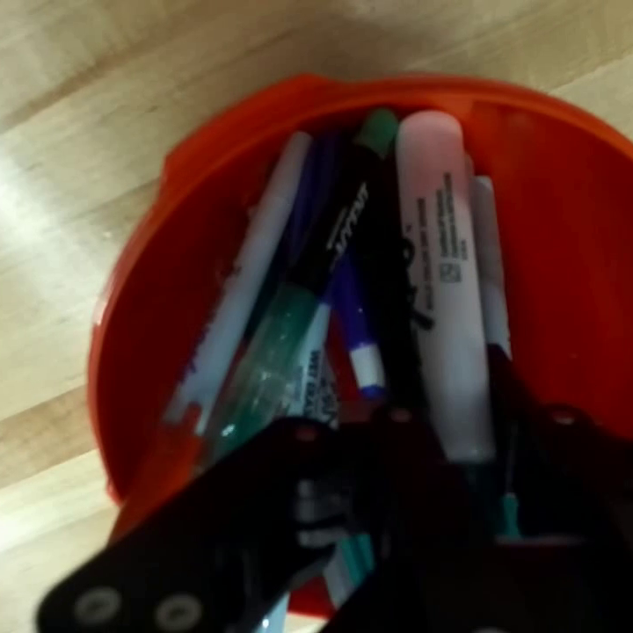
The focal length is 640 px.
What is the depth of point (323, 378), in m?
0.176
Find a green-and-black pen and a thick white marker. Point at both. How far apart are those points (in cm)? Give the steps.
Green-and-black pen: pixel (341, 219), depth ≈ 17.1 cm
Thick white marker: pixel (442, 291), depth ≈ 15.1 cm
Gap in the image plane ≈ 3.1 cm
Depth gap = 17.1 - 15.1 = 2.0 cm
Total distance = sqrt(gap in the image plane^2 + depth gap^2) = sqrt(3.1^2 + 2.0^2) = 3.7 cm
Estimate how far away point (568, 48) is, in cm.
18.7
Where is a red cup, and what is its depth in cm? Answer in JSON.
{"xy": [609, 265], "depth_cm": 17.1}
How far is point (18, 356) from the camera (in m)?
0.213
